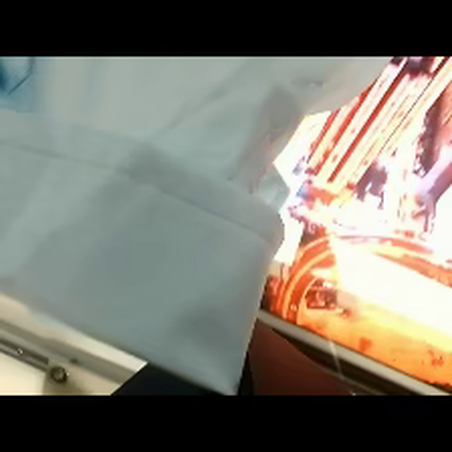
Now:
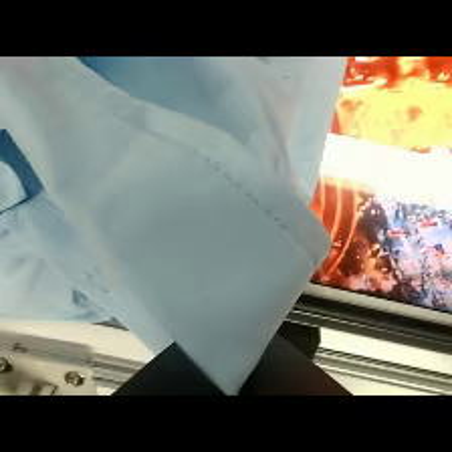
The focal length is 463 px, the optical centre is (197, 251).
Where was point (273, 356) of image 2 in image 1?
on the gripper
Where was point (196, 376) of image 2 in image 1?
on the gripper
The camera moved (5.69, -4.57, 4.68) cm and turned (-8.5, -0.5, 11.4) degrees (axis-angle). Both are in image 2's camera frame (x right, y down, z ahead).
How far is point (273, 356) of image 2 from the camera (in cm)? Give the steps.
In image 1: it moves with the camera, so can't triangulate
Depth by eye ≈ 12.3 cm
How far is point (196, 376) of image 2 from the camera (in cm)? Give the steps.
In image 1: it moves with the camera, so can't triangulate
Depth by eye ≈ 11.1 cm
